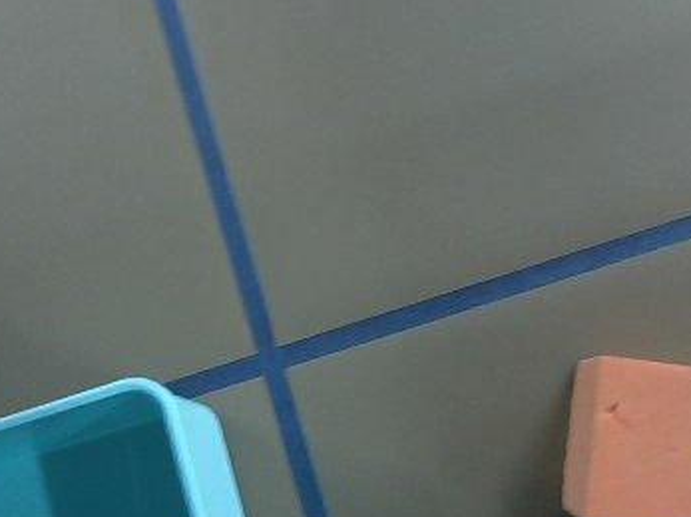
From where this photo was taken, how far away is pixel (682,229)?
Its depth is about 40.0 centimeters.
How far is pixel (42,470) from me, looking through this camera?
It's roughly 40.5 centimeters from the lens.
If you measured straight from pixel (277,263) to pixel (425,215) with a ruler, what would you get?
Looks like 6.9 centimeters.
Pixel (598,478) closer than pixel (425,215)? True or false?
true
